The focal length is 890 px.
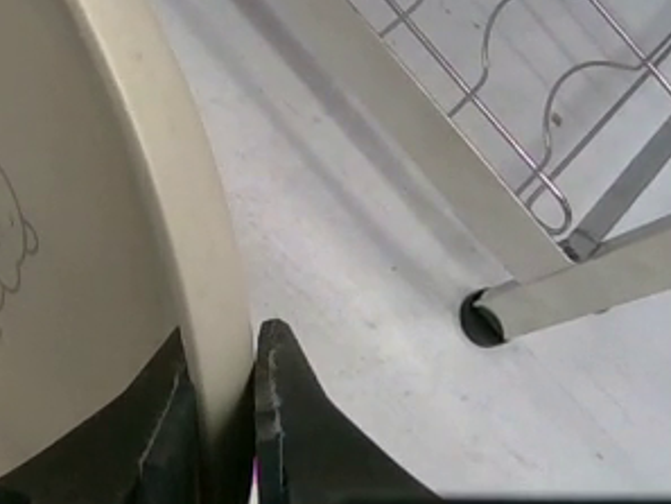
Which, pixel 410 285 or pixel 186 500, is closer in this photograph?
pixel 186 500

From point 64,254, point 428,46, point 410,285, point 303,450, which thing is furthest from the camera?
point 428,46

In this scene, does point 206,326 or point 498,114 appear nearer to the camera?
point 206,326

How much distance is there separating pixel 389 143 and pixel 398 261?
5.0 cm

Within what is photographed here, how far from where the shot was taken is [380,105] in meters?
0.305

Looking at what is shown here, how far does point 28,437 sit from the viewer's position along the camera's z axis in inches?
7.68

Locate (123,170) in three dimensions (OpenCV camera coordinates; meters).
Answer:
(-0.034, -0.013, 0.141)

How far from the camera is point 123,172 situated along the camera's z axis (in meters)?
0.141

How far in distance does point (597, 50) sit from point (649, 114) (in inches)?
1.54

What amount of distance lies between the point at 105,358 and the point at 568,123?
299mm

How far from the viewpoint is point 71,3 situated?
0.103 meters

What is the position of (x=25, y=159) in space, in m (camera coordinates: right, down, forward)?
(-0.058, -0.017, 0.162)

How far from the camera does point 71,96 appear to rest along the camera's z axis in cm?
14.4

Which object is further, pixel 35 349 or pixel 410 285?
pixel 410 285

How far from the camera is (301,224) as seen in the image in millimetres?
345

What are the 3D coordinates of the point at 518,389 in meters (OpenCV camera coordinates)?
(0.074, 0.056, 0.365)

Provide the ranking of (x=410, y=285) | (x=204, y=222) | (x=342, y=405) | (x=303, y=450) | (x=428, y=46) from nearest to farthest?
(x=303, y=450) < (x=204, y=222) < (x=342, y=405) < (x=410, y=285) < (x=428, y=46)

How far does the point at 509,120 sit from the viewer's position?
0.399m

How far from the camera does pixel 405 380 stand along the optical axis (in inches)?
13.62

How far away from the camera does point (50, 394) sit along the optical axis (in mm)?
184

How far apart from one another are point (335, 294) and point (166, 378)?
0.760 ft

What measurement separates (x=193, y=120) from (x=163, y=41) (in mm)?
12
